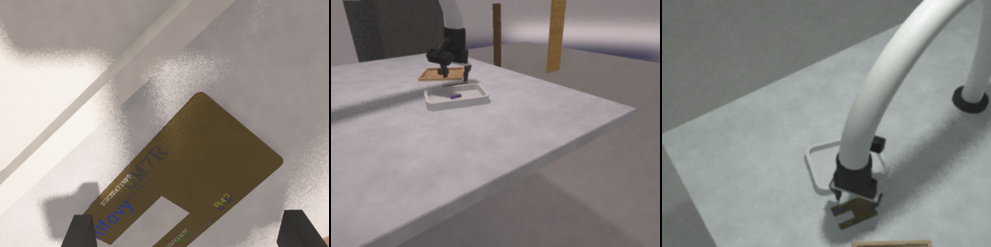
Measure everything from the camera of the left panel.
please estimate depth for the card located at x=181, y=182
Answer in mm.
128 mm
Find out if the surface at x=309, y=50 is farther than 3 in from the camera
yes
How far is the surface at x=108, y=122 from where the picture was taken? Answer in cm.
11.2 cm
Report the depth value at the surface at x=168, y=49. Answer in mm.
80 mm
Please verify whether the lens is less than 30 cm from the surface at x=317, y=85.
yes
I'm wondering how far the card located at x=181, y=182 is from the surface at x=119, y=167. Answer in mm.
29 mm
